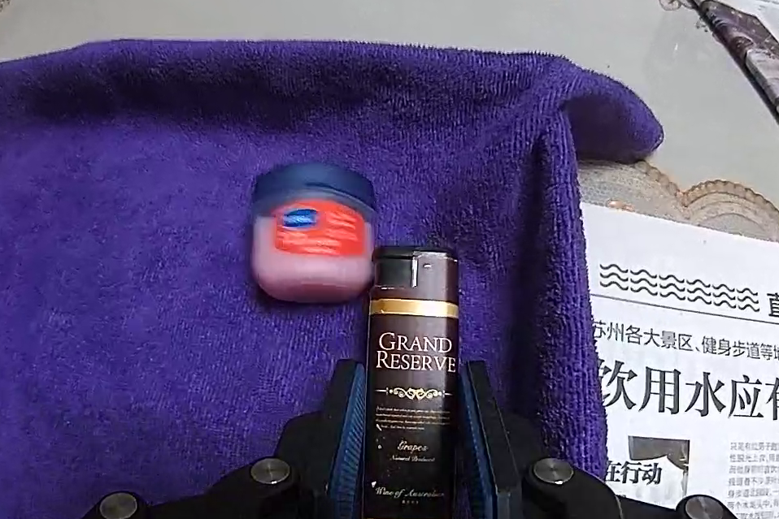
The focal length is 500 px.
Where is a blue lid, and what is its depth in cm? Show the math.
Location: (285, 180)
Endpoints: (256, 179), (372, 187)
Apparent span = √((372 - 256)² + (187 - 179)²) = 116 px
Physical span ≈ 3.4 cm
Distance = focal length × physical span / apparent span = 500 × 3.4 / 116 = 14.7 cm
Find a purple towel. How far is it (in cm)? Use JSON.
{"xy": [96, 345], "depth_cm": 12.8}
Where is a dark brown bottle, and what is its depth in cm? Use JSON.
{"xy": [411, 356], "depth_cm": 11.7}
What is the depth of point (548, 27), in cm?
21.3
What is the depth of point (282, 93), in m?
0.152
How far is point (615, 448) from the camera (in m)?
0.127
